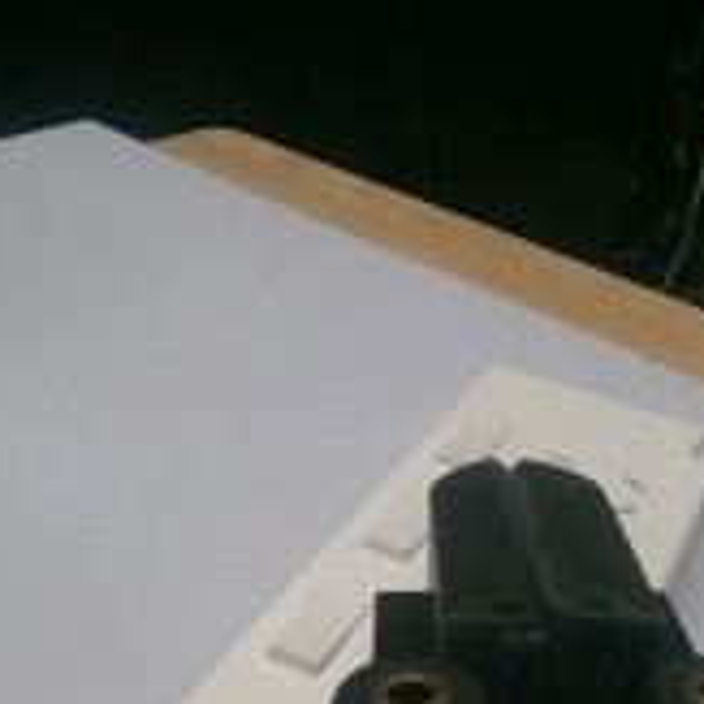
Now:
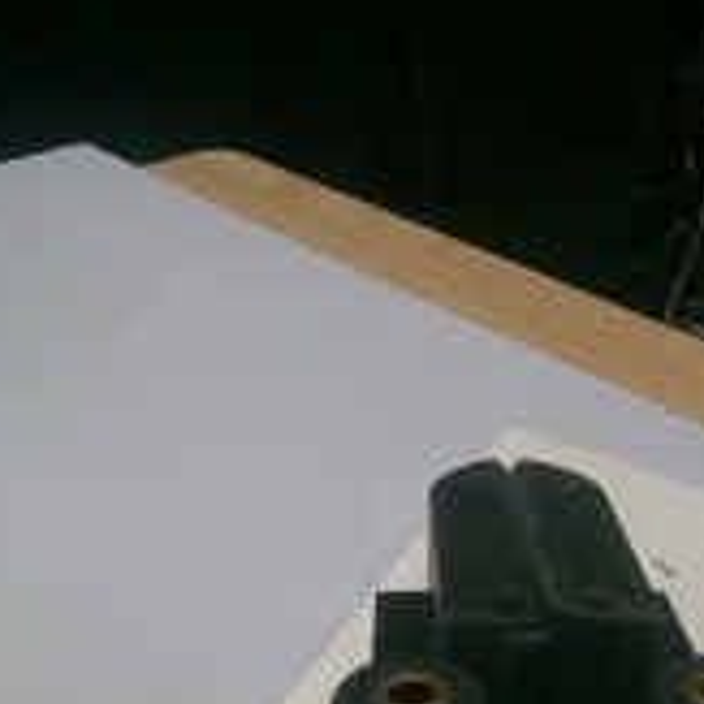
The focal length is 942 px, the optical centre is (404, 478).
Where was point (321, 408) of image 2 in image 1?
[317, 355]
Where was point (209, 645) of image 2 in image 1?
[214, 557]
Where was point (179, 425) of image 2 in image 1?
[183, 370]
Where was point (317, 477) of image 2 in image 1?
[313, 415]
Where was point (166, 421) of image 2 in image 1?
[171, 366]
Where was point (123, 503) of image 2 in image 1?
[131, 437]
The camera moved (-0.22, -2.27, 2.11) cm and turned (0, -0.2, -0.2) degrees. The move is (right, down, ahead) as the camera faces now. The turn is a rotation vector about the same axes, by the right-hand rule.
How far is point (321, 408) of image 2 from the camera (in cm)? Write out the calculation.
Match in image 1: (317, 355)
Lens distortion: small
Without the rotation = (317, 355) rotated by (0, 0.2, 0.2) degrees = (321, 355)
Parallax in y = 355 − 408 = -53 px
Pixels from centre = 355 − 478 = -123 px
Depth = (focal length × move down − pixels from centre × move ahead) / parallax = (942 × (-2.27) − (-123) × 2.11) / (-53) = (-2138.34 − (-259.53)) / (-53) = -1878.81 / (-53) = 35.4 cm
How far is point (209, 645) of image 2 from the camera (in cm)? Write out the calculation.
Match in image 1: (214, 557)
Lens distortion: small
Without the rotation = (214, 557) rotated by (0, 0.2, 0.2) degrees = (217, 556)
Parallax in y = 556 − 645 = -89 px
Pixels from centre = 556 − 478 = 78 px
Depth = (focal length × move down − pixels from centre × move ahead) / parallax = (942 × (-2.27) − 78 × 2.11) / (-89) = (-2138.34 − 164.58) / (-89) = -2302.92 / (-89) = 25.9 cm
